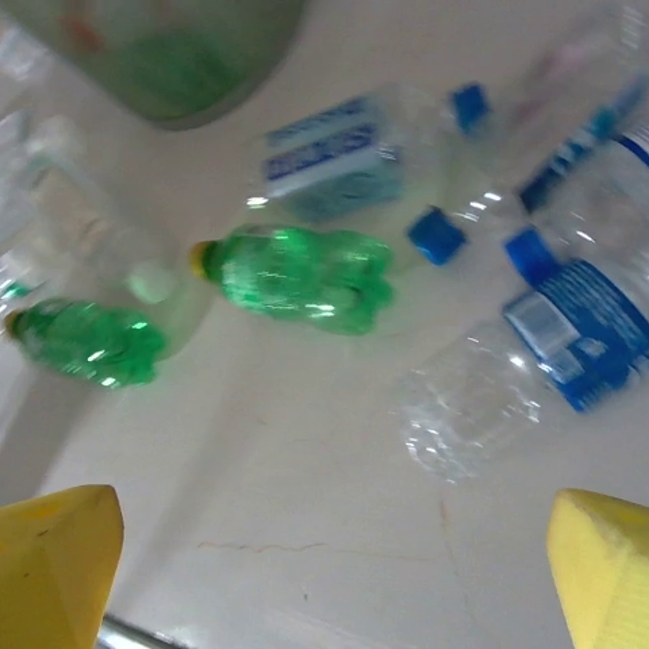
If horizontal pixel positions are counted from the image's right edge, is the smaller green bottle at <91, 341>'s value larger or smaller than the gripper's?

larger

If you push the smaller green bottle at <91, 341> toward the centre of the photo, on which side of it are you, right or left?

left

